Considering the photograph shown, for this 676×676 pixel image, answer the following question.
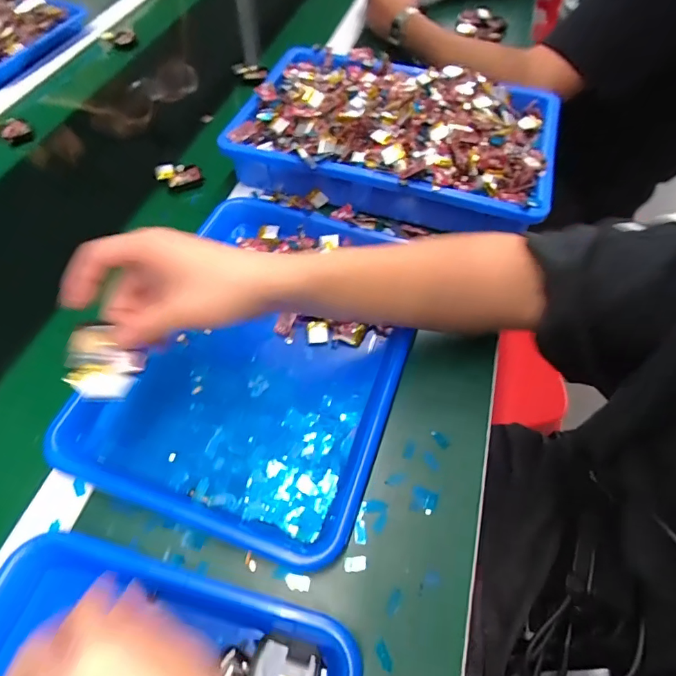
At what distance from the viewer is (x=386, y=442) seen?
0.383 meters

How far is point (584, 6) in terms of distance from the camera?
1.734 feet

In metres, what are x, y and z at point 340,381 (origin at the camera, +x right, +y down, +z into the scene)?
(0.002, 0.040, 0.412)

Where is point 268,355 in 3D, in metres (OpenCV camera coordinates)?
(-0.066, 0.017, 0.420)

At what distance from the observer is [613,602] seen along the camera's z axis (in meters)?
0.367

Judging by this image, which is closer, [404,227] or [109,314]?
[109,314]

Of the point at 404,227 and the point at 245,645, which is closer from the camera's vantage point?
the point at 245,645

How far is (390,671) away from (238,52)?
4.867ft

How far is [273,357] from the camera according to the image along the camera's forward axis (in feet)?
1.378

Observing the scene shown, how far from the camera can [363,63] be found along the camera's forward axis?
59.2cm

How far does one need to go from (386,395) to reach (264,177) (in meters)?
0.307

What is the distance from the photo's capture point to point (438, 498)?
0.359 m

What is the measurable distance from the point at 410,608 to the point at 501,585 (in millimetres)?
155

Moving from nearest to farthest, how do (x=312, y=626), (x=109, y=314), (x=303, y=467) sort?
(x=312, y=626) < (x=109, y=314) < (x=303, y=467)

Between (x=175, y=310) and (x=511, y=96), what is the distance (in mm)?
500

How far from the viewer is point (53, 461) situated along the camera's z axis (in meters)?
0.337

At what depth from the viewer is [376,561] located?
331 millimetres

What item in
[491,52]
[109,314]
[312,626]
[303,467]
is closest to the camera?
[312,626]

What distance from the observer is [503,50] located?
600 millimetres

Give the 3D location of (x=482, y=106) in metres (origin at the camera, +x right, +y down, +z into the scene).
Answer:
(0.163, -0.263, 0.504)

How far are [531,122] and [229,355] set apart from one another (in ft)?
1.481

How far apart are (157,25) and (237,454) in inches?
49.74
